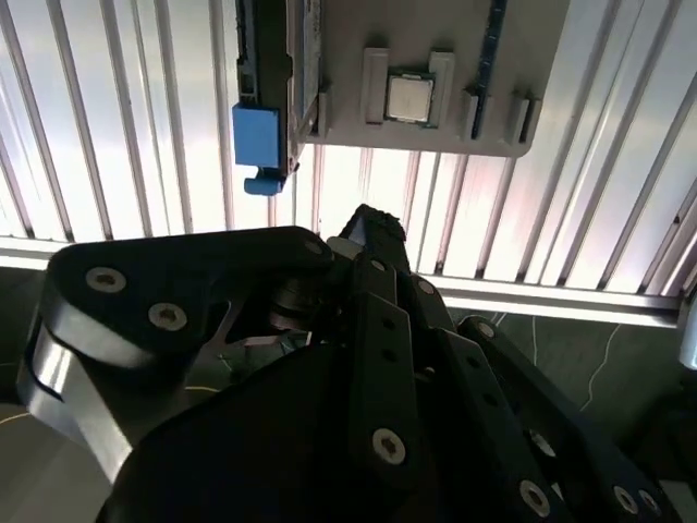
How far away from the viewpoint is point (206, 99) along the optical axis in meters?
0.344

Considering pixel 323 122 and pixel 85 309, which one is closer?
pixel 85 309

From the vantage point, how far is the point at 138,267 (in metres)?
0.079

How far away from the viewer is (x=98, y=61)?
0.332m

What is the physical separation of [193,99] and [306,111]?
0.481 ft

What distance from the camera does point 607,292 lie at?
1.382 feet

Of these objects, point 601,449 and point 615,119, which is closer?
point 601,449

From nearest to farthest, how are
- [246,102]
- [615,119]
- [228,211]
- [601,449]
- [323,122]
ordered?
[601,449] < [246,102] < [323,122] < [615,119] < [228,211]

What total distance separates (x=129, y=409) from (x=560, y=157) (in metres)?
0.372

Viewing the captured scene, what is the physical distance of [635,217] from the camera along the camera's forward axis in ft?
1.246

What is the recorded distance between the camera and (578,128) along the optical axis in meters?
0.341

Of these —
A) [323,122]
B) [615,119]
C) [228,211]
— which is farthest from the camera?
[228,211]

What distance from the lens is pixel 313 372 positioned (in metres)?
0.081

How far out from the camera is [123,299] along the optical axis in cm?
7.1

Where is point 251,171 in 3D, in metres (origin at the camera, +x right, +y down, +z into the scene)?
(-0.082, -0.076, 0.374)

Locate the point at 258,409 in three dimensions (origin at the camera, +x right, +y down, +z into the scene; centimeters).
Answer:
(-1.4, 2.4, 6.8)

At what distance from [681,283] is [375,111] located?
341 mm

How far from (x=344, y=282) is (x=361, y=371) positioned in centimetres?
4.2

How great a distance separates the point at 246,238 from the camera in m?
0.102

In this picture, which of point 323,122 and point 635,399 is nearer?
point 323,122

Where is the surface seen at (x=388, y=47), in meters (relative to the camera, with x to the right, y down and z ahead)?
(0.030, -0.153, 0.309)

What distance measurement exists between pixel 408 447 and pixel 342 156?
0.319m

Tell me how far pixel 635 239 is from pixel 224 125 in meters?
0.377
